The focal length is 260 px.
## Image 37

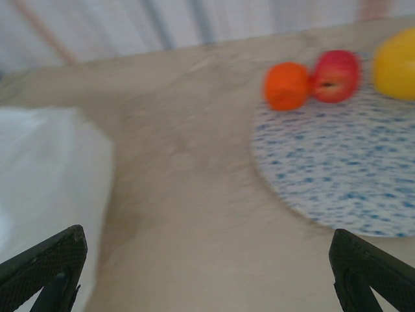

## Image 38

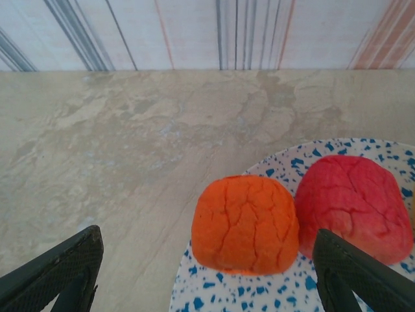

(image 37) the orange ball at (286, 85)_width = 55 millimeters
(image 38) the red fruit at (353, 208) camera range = 122 millimeters
